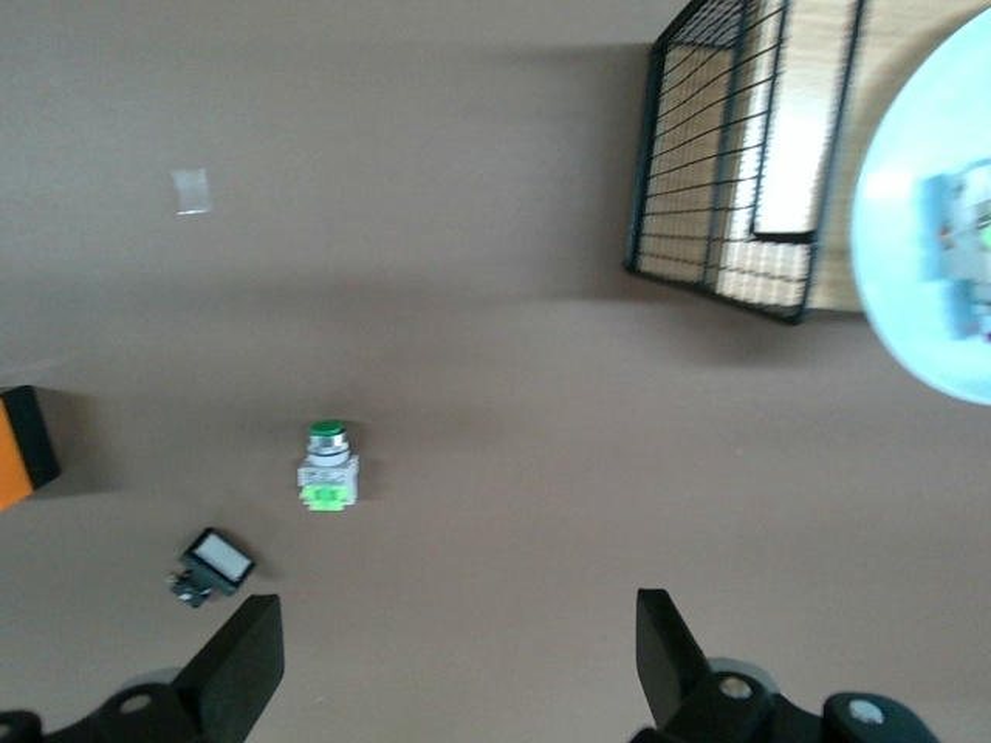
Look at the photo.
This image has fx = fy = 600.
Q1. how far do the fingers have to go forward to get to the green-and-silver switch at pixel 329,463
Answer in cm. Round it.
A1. 28 centimetres ahead.

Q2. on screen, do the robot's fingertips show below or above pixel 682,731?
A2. The robot's fingertips appear above pixel 682,731 in the 2D image.

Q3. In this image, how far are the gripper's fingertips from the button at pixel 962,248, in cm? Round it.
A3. Around 28 centimetres to the button at pixel 962,248.

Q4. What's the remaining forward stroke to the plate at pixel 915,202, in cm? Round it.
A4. Estimated 13 centimetres.

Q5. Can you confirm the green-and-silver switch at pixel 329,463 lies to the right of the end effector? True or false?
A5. false

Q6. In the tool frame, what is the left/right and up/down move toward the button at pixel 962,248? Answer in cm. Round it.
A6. Aligning the claw with the button at pixel 962,248 in gripper coordinates takes 22 centimetres right and 11 centimetres up.

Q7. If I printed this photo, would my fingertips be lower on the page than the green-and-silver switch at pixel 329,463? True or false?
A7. True.

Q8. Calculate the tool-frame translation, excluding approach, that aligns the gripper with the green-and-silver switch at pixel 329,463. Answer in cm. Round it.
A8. It's 12 centimetres left and 3 centimetres down in the gripper's frame.

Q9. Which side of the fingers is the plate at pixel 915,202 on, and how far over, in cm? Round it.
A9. From here, 21 centimetres right.

